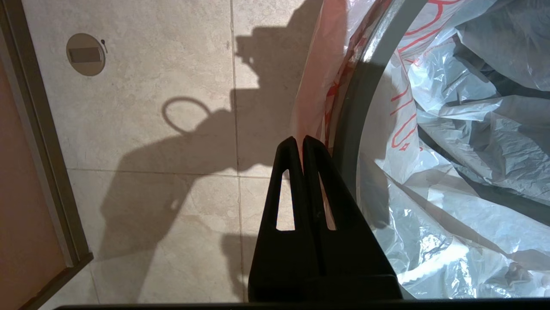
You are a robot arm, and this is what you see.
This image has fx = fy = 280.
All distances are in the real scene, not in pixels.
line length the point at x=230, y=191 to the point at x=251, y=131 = 110 mm
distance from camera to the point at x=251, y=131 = 435 mm
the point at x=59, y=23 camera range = 413 mm
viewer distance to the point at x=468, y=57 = 252 mm
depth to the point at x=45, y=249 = 451 mm
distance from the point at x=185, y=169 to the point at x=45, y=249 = 256 mm
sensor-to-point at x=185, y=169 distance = 465 mm
